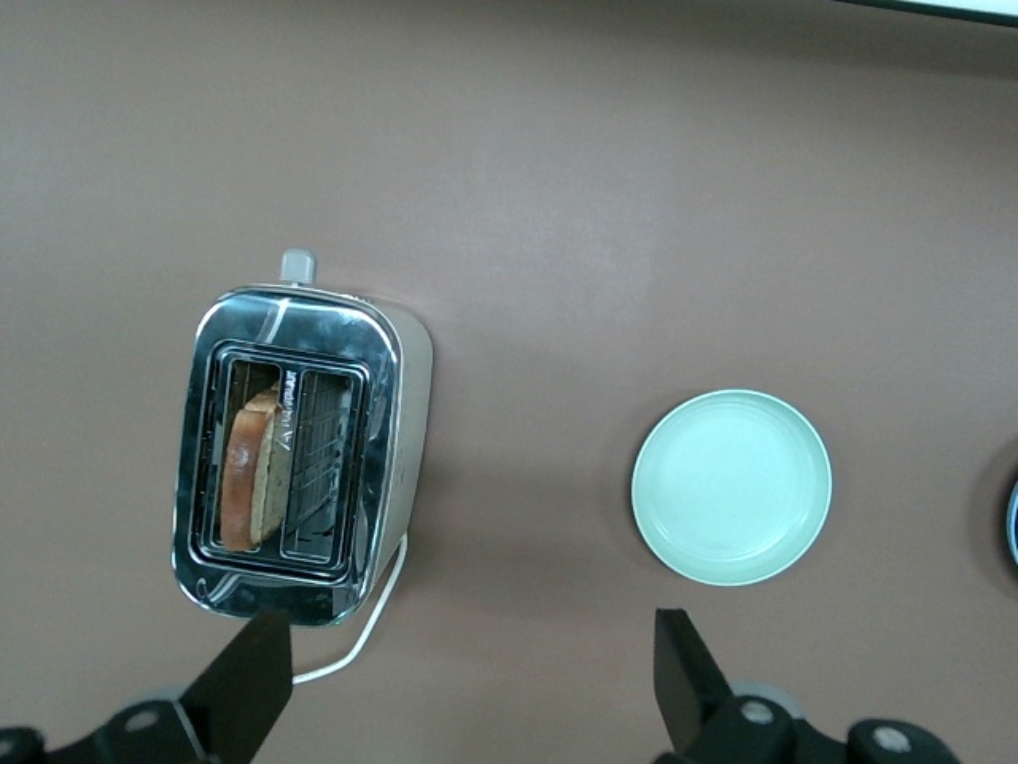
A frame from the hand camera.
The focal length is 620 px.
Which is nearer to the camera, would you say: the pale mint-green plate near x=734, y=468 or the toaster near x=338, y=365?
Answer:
the toaster
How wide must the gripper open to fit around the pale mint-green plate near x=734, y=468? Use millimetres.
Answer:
approximately 199 mm
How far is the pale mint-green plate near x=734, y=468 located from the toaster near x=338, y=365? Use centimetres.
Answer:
approximately 40.6 cm
